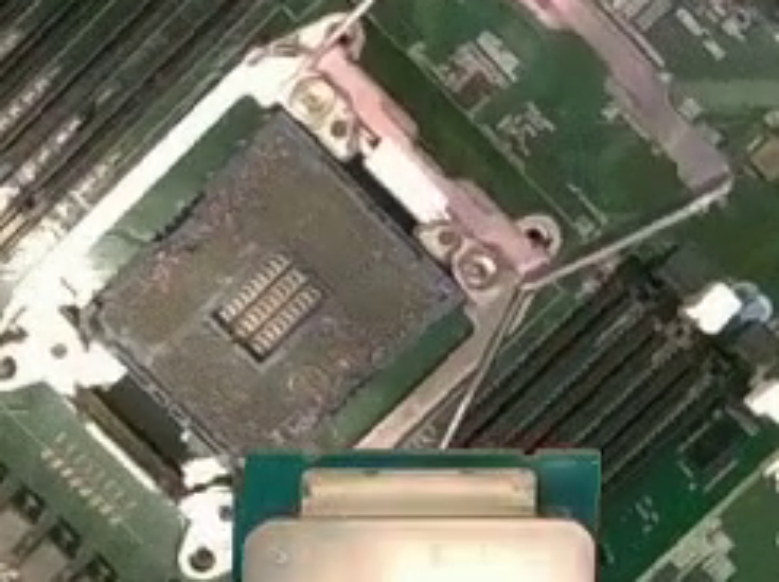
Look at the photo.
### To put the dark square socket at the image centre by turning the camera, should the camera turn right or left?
left

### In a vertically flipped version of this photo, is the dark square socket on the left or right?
left

